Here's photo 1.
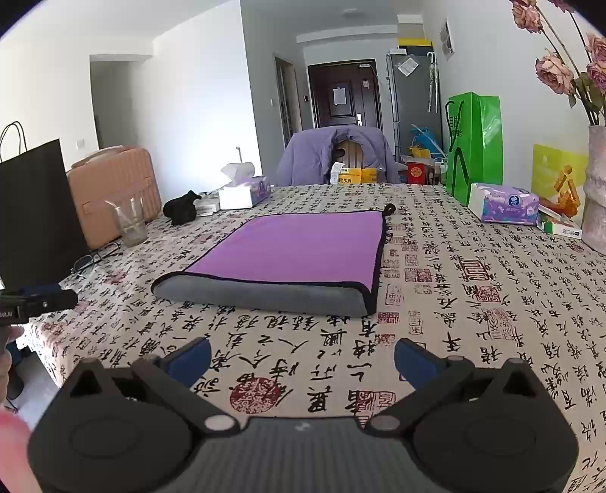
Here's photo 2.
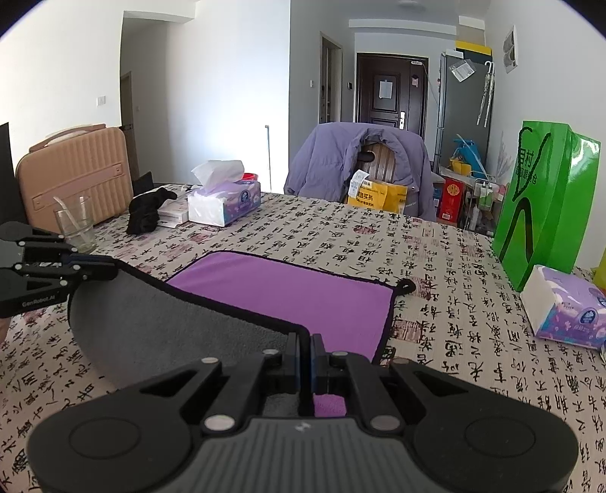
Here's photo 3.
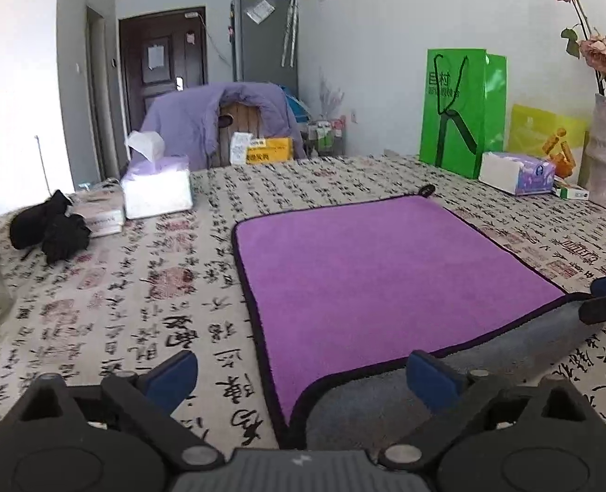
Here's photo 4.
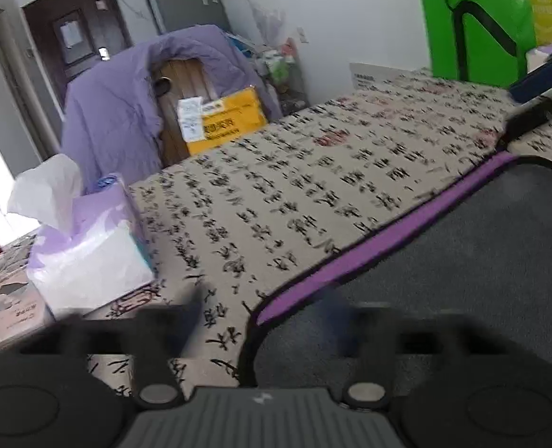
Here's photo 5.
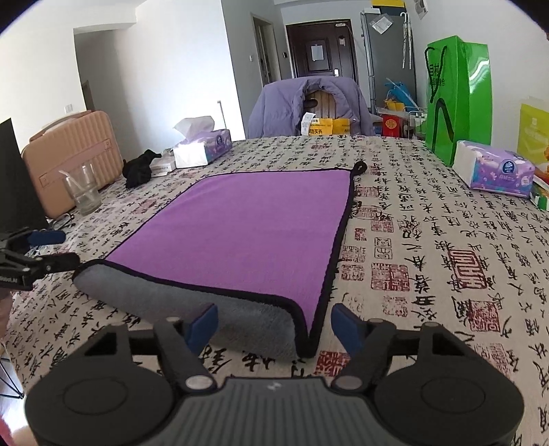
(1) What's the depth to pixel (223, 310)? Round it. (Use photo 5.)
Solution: Around 18 centimeters.
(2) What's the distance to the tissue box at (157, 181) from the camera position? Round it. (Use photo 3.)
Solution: It's 45 centimeters away.
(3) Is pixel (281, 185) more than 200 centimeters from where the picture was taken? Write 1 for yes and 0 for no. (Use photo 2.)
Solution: 1
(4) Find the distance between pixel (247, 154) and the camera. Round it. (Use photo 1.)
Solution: Its depth is about 290 centimeters.
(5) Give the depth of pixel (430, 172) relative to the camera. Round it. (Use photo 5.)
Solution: Approximately 38 centimeters.
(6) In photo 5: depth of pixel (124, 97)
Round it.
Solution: The depth is 285 centimeters.
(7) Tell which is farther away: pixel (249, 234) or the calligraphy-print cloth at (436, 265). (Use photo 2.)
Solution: I'd go with pixel (249, 234).
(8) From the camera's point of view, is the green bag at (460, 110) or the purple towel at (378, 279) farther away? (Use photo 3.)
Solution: It's the green bag.
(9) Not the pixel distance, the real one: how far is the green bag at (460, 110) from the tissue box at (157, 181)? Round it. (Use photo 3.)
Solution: Straight line: 58 centimeters.
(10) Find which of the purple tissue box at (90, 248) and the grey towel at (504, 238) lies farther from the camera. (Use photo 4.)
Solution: The purple tissue box is further.
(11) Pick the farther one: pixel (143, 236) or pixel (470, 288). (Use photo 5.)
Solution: Pixel (143, 236), by depth.
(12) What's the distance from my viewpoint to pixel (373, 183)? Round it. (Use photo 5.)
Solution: About 36 centimeters.
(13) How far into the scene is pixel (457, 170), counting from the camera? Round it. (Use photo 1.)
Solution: Somewhere near 59 centimeters.
